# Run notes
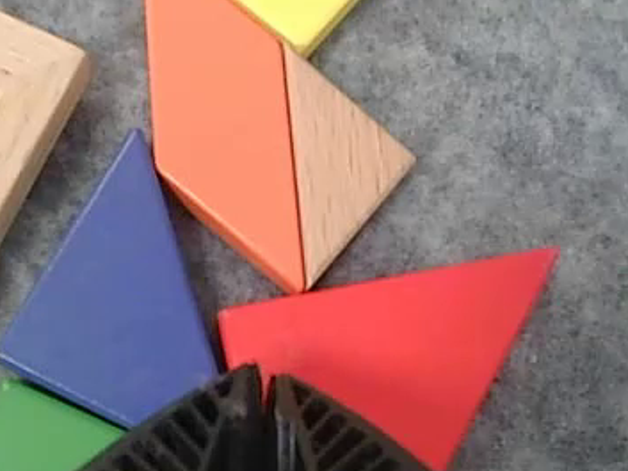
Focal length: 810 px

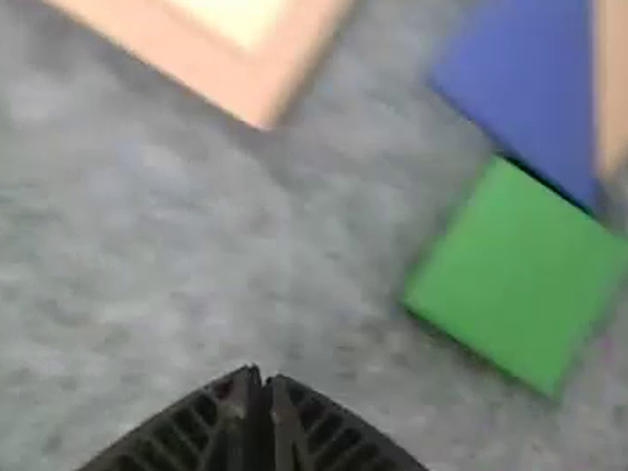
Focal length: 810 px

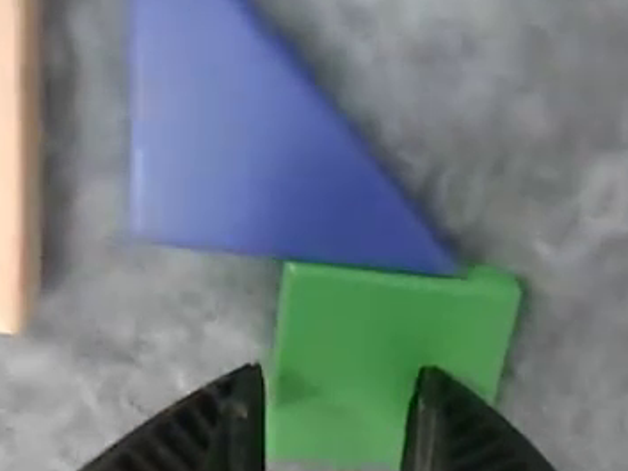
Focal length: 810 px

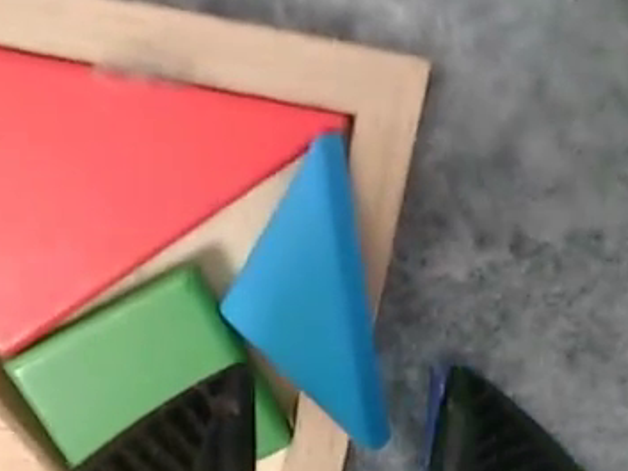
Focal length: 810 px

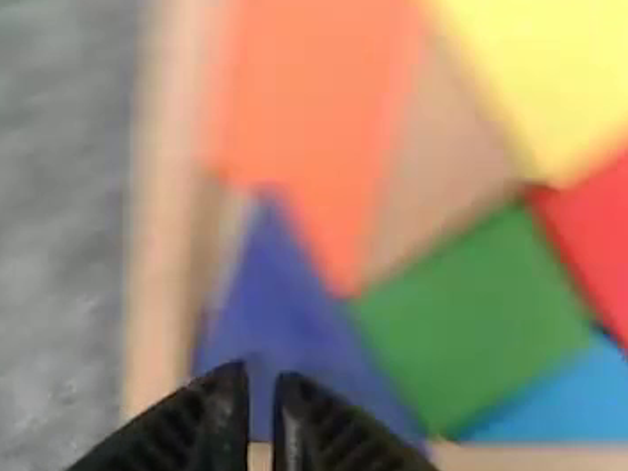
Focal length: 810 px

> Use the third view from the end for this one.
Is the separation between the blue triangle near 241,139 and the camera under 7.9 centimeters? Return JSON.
{"answer": false}
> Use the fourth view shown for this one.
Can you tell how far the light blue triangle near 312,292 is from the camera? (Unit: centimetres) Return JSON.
{"answer_cm": 11.9}
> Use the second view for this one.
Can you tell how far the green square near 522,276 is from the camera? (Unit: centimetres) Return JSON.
{"answer_cm": 16.4}
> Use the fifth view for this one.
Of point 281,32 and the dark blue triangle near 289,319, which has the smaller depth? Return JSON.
{"answer": "point 281,32"}
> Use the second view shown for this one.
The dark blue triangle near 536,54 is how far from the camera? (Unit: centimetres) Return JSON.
{"answer_cm": 16.0}
